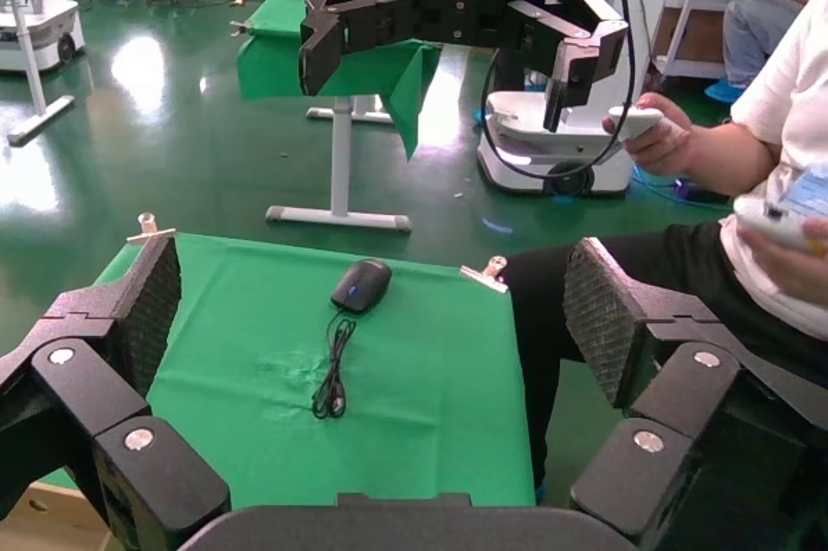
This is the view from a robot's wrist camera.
width across the mouse at pixel x=361, y=287: 61 millimeters.
depth of the mouse at pixel x=361, y=287: 825 millimeters.
